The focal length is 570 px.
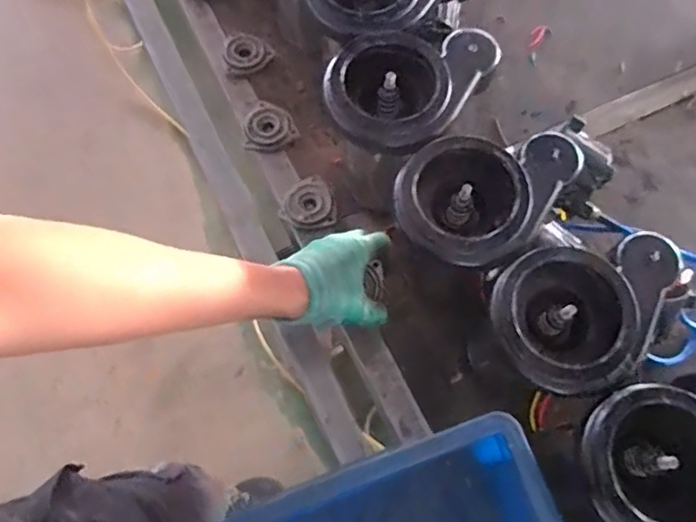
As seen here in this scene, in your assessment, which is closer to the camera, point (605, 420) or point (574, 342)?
point (605, 420)

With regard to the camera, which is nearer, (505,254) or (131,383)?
(505,254)

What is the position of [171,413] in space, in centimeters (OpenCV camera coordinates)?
(-41.7, 36.1, 135.6)

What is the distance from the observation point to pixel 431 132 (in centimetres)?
51.3

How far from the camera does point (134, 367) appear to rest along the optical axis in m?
1.38

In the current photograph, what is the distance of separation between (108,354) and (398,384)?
3.211 feet

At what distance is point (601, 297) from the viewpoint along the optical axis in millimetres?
477

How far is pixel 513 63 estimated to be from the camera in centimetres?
76.3

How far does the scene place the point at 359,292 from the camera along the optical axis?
0.54m

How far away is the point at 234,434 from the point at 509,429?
1015mm

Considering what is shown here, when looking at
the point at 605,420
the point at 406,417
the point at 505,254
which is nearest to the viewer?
the point at 605,420

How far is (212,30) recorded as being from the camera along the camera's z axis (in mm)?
808

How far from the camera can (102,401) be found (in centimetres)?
133.9

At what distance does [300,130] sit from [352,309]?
0.29m

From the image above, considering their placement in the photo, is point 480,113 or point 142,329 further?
point 480,113

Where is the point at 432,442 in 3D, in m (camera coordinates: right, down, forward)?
(0.067, 0.142, 0.444)

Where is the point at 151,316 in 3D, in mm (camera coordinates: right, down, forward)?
(-147, 42, 432)

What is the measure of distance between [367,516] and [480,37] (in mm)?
467

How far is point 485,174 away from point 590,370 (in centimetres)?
19.9

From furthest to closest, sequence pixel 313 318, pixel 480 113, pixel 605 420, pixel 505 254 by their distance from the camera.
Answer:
pixel 480 113, pixel 313 318, pixel 505 254, pixel 605 420

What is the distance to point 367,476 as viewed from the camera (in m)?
0.44

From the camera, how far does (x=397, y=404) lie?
60.0 centimetres

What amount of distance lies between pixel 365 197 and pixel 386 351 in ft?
0.72
